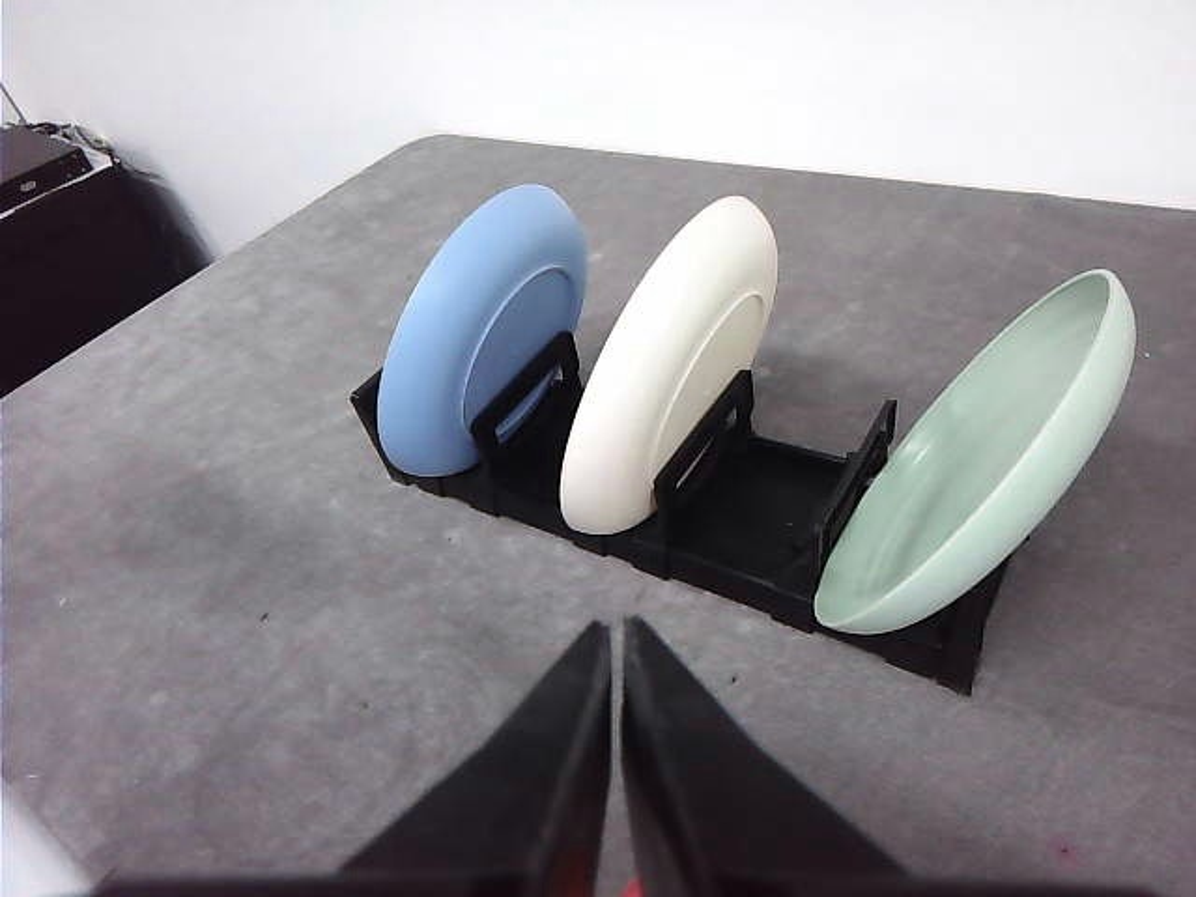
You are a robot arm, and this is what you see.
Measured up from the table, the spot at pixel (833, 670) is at 0.0cm.
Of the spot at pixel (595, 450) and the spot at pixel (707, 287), the spot at pixel (595, 450) is lower.
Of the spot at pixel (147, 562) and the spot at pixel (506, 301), the spot at pixel (147, 562) is lower.
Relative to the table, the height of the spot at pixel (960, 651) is 2.8cm.
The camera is 38.8cm above the table.
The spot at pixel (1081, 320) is 12.8cm above the table.
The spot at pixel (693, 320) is 16.0cm above the table.
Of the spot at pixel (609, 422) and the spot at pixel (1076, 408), the spot at pixel (609, 422) is lower.
